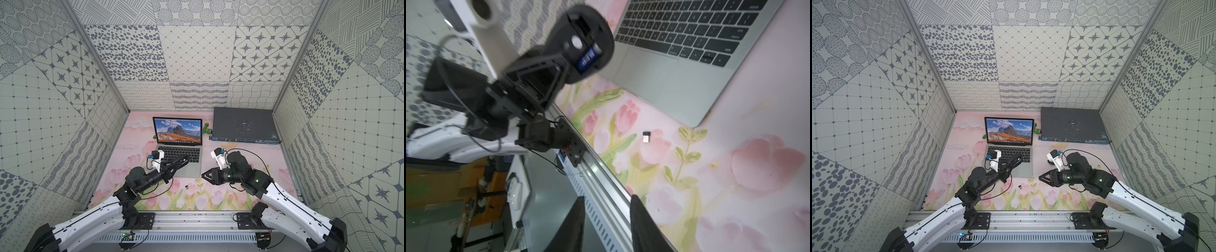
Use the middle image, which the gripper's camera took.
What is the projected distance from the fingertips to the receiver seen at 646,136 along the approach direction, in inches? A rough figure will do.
Something like 7 inches.
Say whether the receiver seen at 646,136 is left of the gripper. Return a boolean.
False
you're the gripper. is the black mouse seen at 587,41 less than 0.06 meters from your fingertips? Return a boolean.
False
